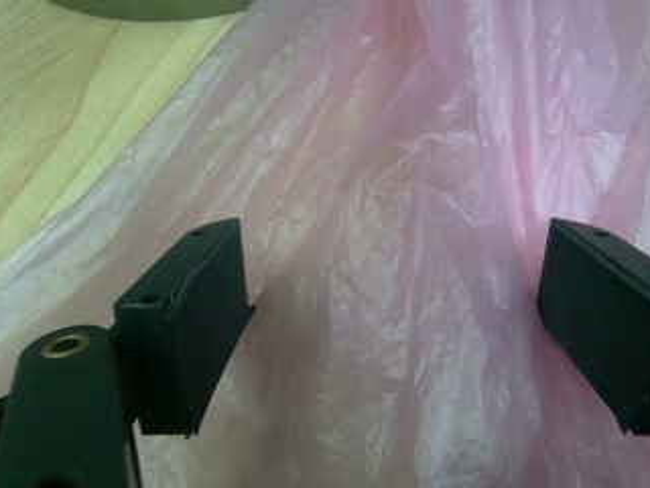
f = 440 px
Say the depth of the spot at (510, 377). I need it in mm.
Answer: about 86 millimetres
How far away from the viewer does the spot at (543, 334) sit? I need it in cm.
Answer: about 9.1 centimetres
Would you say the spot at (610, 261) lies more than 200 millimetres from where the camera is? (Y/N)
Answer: N
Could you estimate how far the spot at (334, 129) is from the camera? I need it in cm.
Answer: about 12.2 centimetres
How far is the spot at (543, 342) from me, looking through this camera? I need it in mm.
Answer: about 90 millimetres
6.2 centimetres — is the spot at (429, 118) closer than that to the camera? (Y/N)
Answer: N
